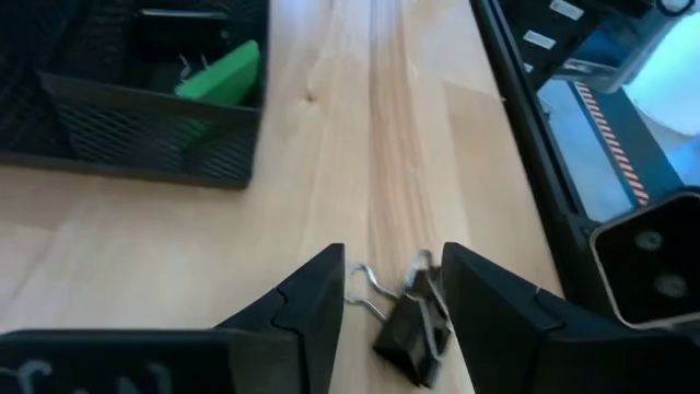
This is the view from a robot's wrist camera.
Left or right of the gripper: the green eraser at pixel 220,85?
left
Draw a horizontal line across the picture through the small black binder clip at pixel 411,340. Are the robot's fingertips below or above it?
above
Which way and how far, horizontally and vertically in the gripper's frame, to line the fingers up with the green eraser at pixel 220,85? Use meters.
left 0.057 / up 0.051
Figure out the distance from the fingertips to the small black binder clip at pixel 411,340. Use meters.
0.024
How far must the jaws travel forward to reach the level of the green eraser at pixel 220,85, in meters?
0.033
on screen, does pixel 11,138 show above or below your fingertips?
above
